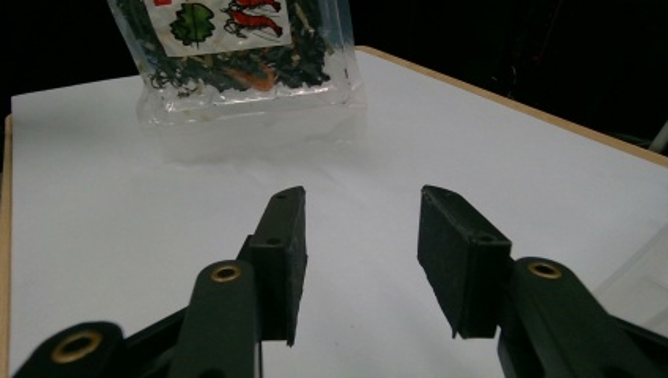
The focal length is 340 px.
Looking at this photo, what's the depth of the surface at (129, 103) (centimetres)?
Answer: It's 41.3 cm away.
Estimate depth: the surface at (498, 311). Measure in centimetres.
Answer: It's about 7.2 cm away.
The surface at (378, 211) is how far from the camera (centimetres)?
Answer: The surface at (378, 211) sits about 26.9 cm away.
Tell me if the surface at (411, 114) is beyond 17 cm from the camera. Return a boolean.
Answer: True
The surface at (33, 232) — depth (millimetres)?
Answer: It's roughly 243 mm from the lens.
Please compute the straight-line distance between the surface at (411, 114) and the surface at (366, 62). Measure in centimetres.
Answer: About 19.4 cm apart.
